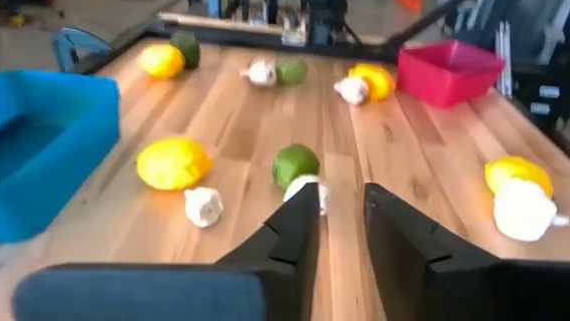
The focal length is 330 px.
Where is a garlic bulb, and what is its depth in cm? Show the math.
Position in the image: (203, 204)
Edges: (203, 187), (205, 225)
Size in pixels = √((205 - 203)² + (225 - 187)²) = 38 px
True size ≈ 3.5 cm
Distance = focal length · true size / size in pixels = 330 · 3.5 / 38 = 30.4 cm
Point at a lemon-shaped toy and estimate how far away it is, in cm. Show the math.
Position in the image: (174, 161)
Edges: (174, 137), (174, 189)
Size in pixels = 189 - 137 = 52 px
True size ≈ 5.1 cm
Distance = focal length · true size / size in pixels = 330 · 5.1 / 52 = 32.4 cm
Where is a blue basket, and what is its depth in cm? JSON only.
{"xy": [56, 109], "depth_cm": 38.1}
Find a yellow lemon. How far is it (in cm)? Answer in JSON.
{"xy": [512, 167], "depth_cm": 35.8}
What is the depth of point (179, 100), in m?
0.477
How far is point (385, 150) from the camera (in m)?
0.431
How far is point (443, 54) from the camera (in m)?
0.657
